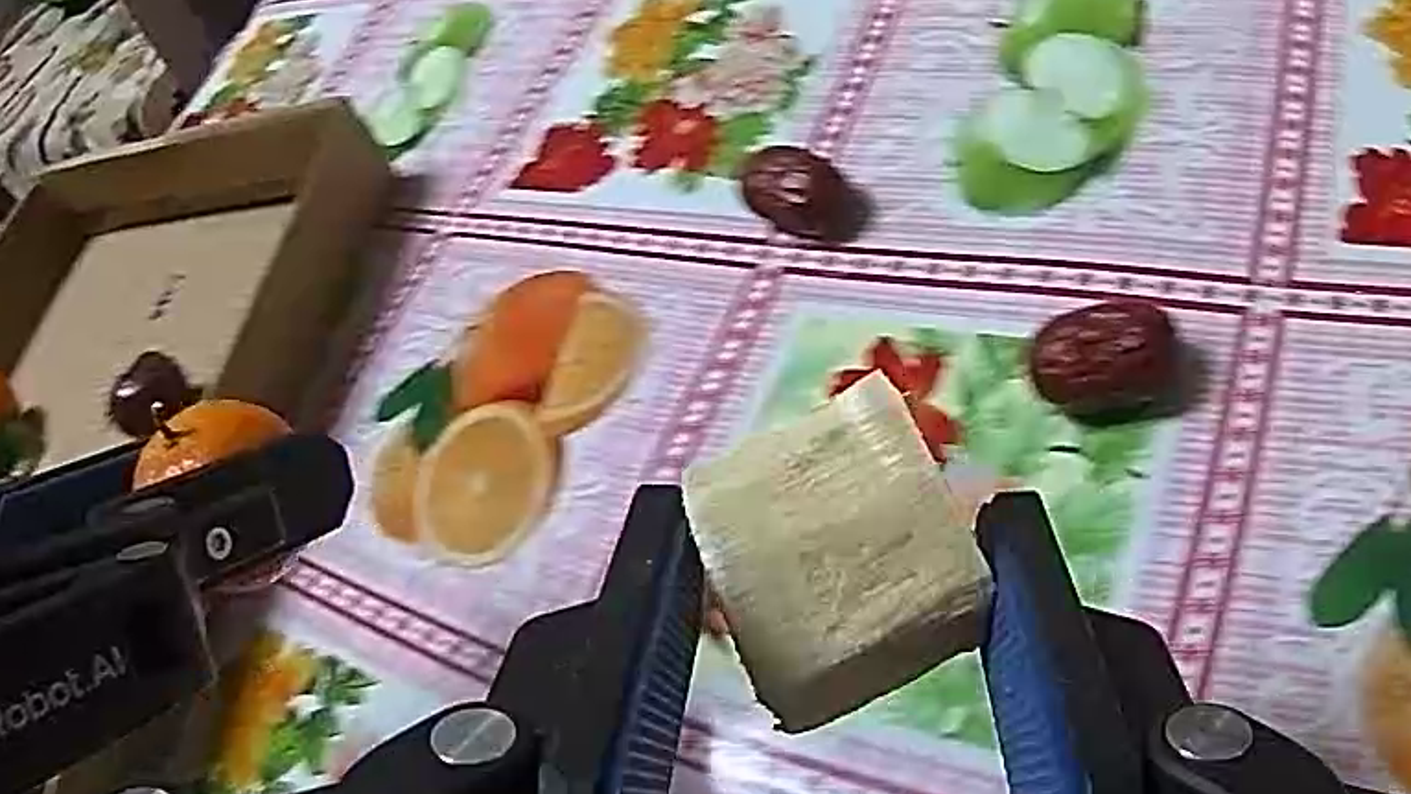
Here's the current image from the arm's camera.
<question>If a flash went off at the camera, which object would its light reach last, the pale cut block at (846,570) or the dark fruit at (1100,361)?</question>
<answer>The dark fruit</answer>
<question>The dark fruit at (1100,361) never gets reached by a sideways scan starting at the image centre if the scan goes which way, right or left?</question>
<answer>Left</answer>
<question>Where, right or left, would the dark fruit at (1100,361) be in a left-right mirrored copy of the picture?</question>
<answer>Left</answer>
